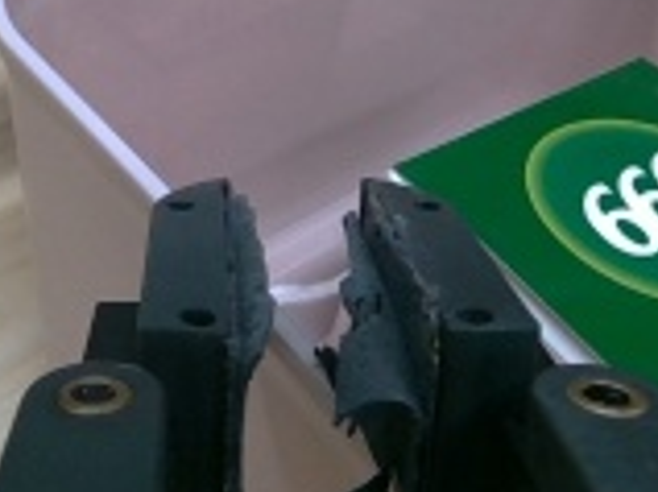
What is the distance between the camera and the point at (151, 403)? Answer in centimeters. Approx. 6.8cm
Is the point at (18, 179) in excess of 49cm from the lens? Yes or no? No
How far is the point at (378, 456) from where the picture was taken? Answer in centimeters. Approx. 8.5cm
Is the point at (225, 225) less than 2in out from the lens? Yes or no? No
